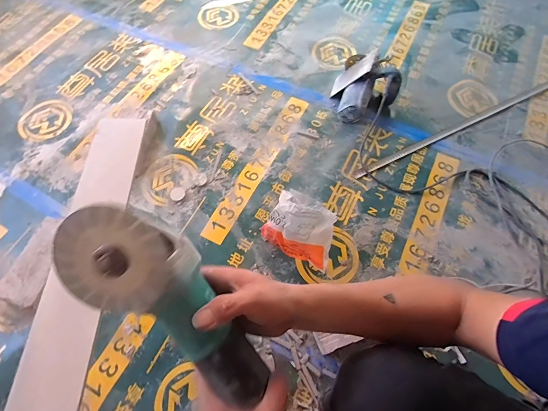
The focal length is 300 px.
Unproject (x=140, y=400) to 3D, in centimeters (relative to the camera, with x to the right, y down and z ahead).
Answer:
(-28.3, 41.3, 63.9)

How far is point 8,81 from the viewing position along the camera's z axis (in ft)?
3.443

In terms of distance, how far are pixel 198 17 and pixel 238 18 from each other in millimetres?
157

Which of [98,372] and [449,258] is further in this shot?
[449,258]

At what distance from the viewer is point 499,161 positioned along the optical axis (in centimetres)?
89.6

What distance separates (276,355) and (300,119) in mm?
683

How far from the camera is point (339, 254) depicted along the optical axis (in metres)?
0.779

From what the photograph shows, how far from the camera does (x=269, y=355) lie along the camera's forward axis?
654mm

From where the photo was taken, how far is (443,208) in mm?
833

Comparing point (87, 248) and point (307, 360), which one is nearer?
point (87, 248)

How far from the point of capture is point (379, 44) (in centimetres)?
112.0

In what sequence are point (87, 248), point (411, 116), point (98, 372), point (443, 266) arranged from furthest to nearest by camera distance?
1. point (411, 116)
2. point (443, 266)
3. point (98, 372)
4. point (87, 248)

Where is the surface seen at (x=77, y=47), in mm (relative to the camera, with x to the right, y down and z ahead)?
(-729, -585, 1119)

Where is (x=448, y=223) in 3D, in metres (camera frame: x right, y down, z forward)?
(0.471, 0.048, 0.812)

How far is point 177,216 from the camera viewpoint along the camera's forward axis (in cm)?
82.1

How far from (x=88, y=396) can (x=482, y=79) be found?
4.772 ft

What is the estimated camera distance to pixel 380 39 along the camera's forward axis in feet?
3.699

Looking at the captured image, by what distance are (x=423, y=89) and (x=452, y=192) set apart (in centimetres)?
39.7

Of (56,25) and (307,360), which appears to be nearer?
(307,360)

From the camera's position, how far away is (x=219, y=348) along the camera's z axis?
30.3cm

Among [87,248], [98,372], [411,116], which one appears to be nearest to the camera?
[87,248]

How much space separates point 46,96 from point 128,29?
40.1 centimetres

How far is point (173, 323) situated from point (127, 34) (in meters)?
1.237
